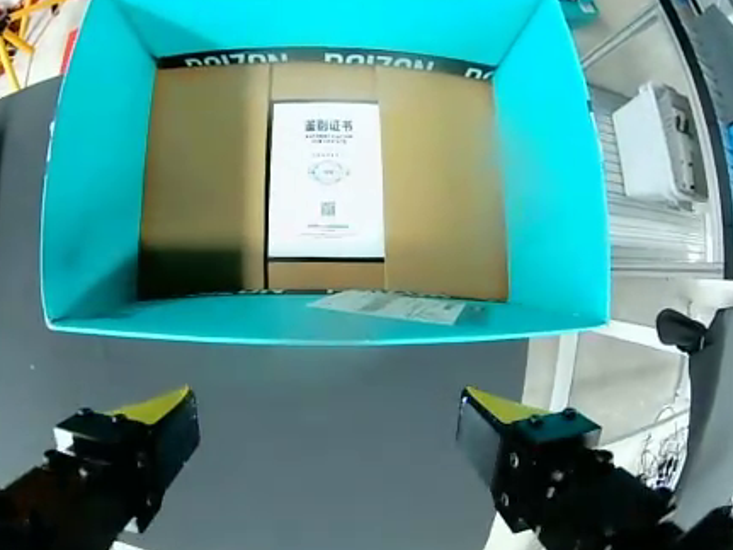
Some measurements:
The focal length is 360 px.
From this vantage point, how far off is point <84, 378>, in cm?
31.7 centimeters
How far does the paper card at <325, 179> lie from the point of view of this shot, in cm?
34.2 centimeters
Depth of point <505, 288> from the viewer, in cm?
36.2 centimeters
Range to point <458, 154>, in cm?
35.4 centimeters
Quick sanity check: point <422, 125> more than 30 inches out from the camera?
No
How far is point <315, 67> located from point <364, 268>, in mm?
221 millimeters
